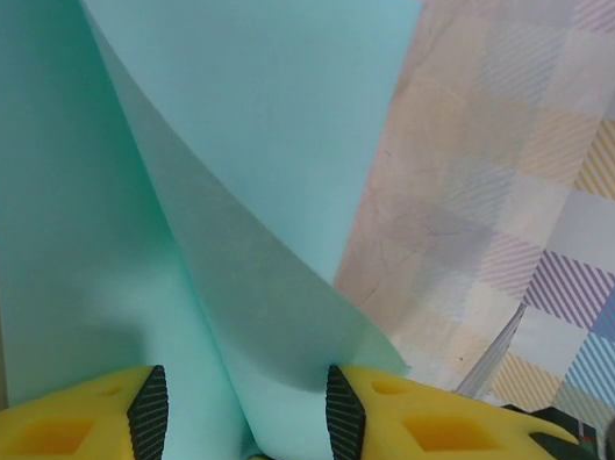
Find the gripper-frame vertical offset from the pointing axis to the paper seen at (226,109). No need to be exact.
5 cm up
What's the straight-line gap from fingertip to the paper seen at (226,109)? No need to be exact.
approximately 6 cm
